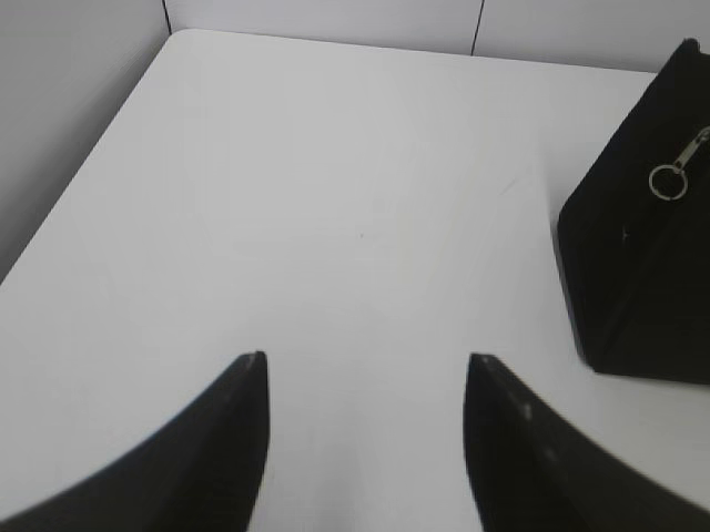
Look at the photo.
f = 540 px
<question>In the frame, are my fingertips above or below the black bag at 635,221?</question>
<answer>Below.</answer>
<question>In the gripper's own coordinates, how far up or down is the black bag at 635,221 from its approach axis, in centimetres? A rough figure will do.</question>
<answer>Down 3 cm.</answer>
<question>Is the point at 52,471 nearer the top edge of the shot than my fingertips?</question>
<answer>No.</answer>
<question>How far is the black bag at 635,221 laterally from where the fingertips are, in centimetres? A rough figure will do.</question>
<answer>Right 17 cm.</answer>
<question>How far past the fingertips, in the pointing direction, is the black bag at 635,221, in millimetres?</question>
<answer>225 mm.</answer>
